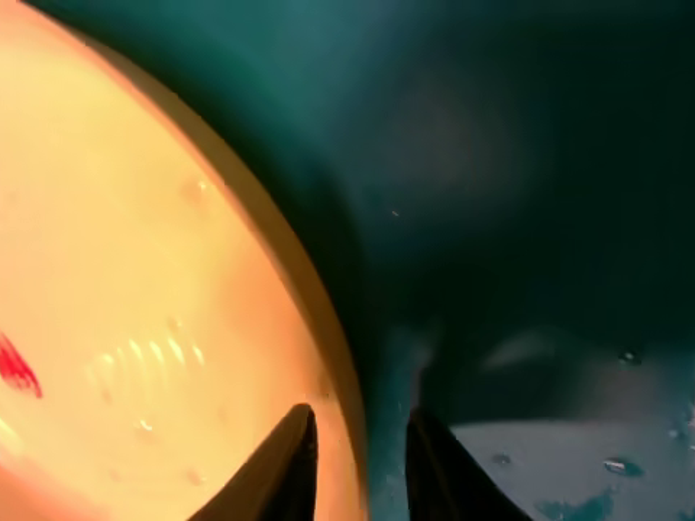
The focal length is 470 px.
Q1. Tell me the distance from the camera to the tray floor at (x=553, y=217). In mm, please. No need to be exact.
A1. From the viewpoint of this photo, the tray floor at (x=553, y=217) is 77 mm away.

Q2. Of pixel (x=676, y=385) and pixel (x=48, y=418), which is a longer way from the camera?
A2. As for pixel (x=676, y=385) and pixel (x=48, y=418), the farther away is pixel (x=48, y=418).

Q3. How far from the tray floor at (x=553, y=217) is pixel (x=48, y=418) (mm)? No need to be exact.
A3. Going straight from pixel (x=48, y=418) to the tray floor at (x=553, y=217) covers 168 mm.

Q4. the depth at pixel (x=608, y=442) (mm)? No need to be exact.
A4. In this image, the depth of pixel (x=608, y=442) is roughly 87 mm.

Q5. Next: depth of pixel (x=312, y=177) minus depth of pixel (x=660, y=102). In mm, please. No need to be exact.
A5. Subtracting the depth of pixel (x=660, y=102) from that of pixel (x=312, y=177) gives 25 mm.

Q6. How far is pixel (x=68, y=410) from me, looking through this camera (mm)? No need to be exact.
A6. The distance from the camera to pixel (x=68, y=410) is 151 mm.

